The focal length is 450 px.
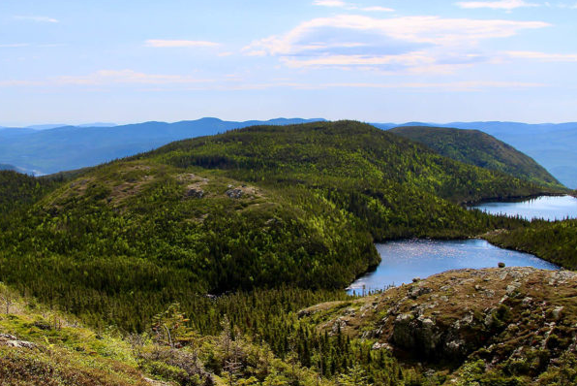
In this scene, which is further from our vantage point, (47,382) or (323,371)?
(323,371)

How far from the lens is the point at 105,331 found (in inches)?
2229

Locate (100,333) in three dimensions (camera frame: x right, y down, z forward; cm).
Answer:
(-1933, 1420, 4399)

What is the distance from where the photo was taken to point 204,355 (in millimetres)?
42167

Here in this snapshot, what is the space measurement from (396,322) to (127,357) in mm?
52997

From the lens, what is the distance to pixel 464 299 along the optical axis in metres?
78.8

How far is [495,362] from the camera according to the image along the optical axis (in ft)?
214

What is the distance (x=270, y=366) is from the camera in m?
42.5

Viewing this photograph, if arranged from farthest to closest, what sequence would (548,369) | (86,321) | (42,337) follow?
(86,321), (548,369), (42,337)

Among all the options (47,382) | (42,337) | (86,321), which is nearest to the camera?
(47,382)

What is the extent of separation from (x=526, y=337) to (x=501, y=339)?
10.4 feet

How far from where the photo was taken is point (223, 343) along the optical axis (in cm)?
4425

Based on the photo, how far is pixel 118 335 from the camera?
48536mm

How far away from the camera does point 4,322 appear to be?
96.5 ft

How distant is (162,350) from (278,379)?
9777 mm

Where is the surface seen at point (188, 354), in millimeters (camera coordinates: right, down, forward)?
(-8568, 13306, 37067)

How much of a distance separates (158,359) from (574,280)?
6736 centimetres

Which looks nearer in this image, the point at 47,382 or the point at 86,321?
the point at 47,382

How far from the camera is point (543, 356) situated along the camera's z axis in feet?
205

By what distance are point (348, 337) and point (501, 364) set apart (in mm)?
20917

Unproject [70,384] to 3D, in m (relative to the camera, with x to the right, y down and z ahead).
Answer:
(-11.09, 9.63, 21.67)

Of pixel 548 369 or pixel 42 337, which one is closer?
pixel 42 337

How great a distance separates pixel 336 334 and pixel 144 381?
186ft
